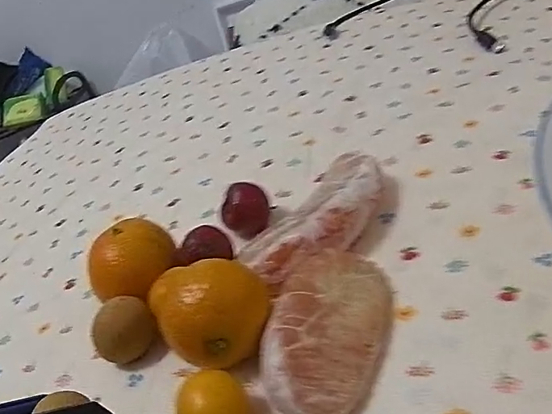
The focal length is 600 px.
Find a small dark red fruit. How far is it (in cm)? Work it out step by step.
Location: (244, 208)
Opposite edges: (238, 233), (254, 185)
Span in pixels = √((254 - 238)² + (233 - 185)²) = 51 px
Real span ≈ 2.3 cm
Depth = focal length × real span / span in pixels = 600 × 2.3 / 51 = 27.1 cm
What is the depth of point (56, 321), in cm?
29.3
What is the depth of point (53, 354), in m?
0.272
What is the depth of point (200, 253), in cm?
25.1
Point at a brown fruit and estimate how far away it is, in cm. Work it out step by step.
Location: (123, 328)
Opposite edges: (113, 299), (133, 361)
Span in pixels = √((133 - 113)² + (361 - 299)²) = 65 px
Real span ≈ 2.6 cm
Depth = focal length × real span / span in pixels = 600 × 2.6 / 65 = 24.0 cm
